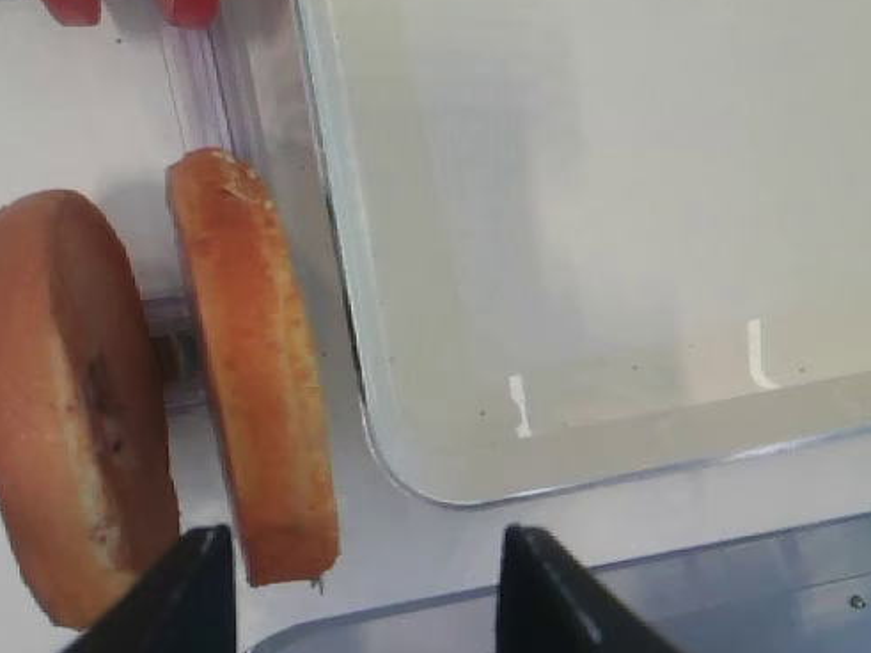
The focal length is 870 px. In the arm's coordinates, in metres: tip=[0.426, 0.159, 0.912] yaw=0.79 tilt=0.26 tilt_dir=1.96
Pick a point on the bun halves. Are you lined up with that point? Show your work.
Bun halves: pixel (151, 401)
Spot straight below the gripper: (345, 481)
Gap right in the image ≈ -0.044 m
Gap up in the image ≈ 0.004 m
Image right, in the arm's axes = (cos(yaw), sin(yaw)) = (cos(0.79), sin(0.79)) = (0.704, 0.710)
Image up, in the arm's axes = (-sin(yaw), cos(yaw)) = (-0.710, 0.704)
Move = gap right * image right + gap up * image up = -0.044 * (0.704, 0.710) + 0.004 * (-0.710, 0.704) = (-0.034, -0.028) m
Goal = tip + move = (0.426, 0.159) + (-0.034, -0.028) = (0.392, 0.131) m
Length of the move = sqrt((-0.034)^2 + (-0.028)^2) = 0.044 m
Lined up (within 0.02 m)? 0.044 >= 0.02, so no
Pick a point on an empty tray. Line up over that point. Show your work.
Empty tray: pixel (611, 206)
Spot straight below the gripper: (345, 481)
Gap right in the image ≈ 0.085 m
Gap up in the image ≈ 0.053 m
Image right, in the arm's axes = (cos(yaw), sin(yaw)) = (cos(0.79), sin(0.79)) = (0.704, 0.710)
Image up, in the arm's axes = (-sin(yaw), cos(yaw)) = (-0.710, 0.704)
Move = gap right * image right + gap up * image up = 0.085 * (0.704, 0.710) + 0.053 * (-0.710, 0.704) = (0.022, 0.098) m
Goal = tip + move = (0.426, 0.159) + (0.022, 0.098) = (0.448, 0.257) m
Length of the move = sqrt(0.022^2 + 0.098^2) = 0.100 m
Already lined up (within 0.02 m)? 0.100 >= 0.02, so no
